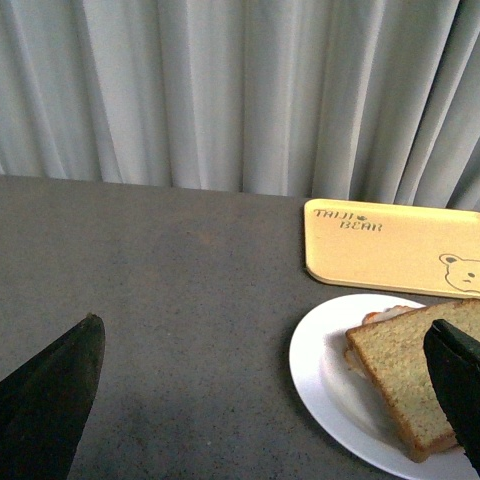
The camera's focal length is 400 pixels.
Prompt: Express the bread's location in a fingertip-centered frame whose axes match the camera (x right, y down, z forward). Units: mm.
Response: (136, 68, 250)

